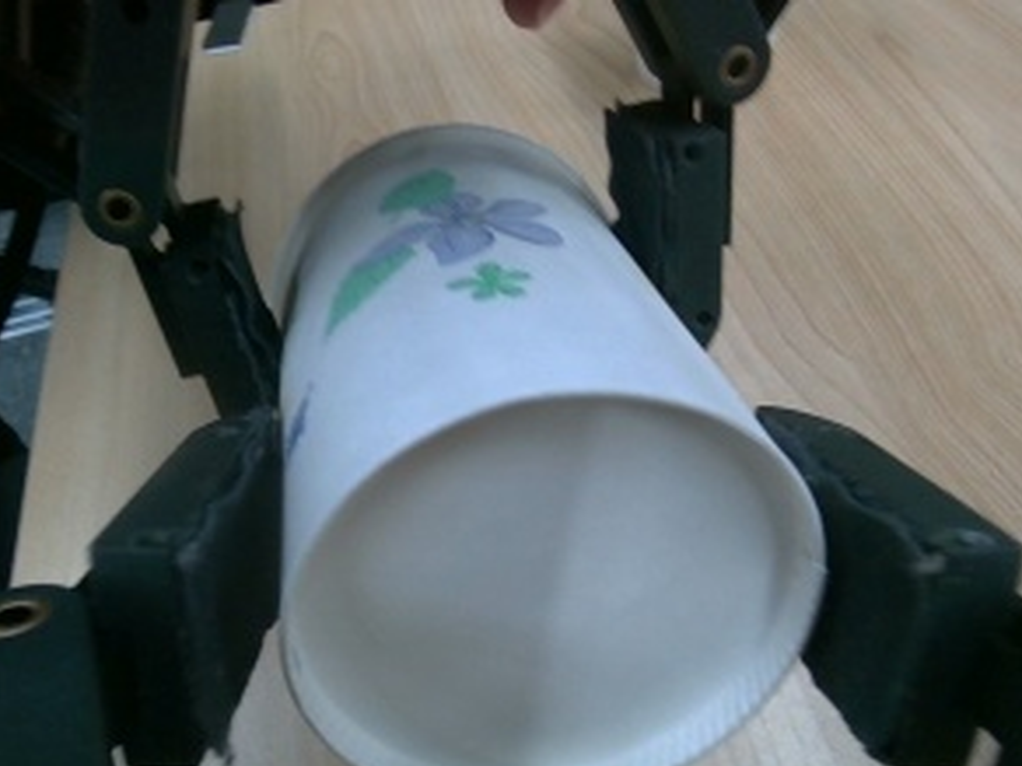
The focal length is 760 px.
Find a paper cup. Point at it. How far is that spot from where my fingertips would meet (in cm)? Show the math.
Where the fingertips would meet: at (513, 463), depth ≈ 11.2 cm
Paper cup: at (554, 529), depth ≈ 7.3 cm
Ahead = object depth - fingertip depth = 7.3 - 11.2 = -3.9 cm
Right of the fingertips ≈ 0.1 cm
Down from the fingertips ≈ 0.4 cm
Straight-line distance = √(ahead² + right² + down²) = √((-3.9)² + 0.1² + 0.4²) = 3.9 cm
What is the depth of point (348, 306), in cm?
8.8
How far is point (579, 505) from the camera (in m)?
0.07
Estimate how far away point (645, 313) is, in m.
0.08
